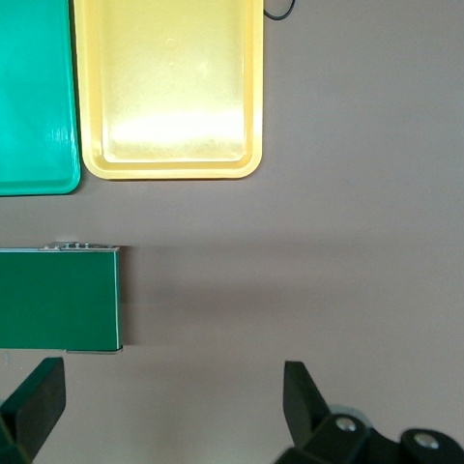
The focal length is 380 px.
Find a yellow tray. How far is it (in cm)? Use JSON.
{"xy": [171, 68], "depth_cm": 55.4}
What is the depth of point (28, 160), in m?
0.58
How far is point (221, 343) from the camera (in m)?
0.62
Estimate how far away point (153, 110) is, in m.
0.56
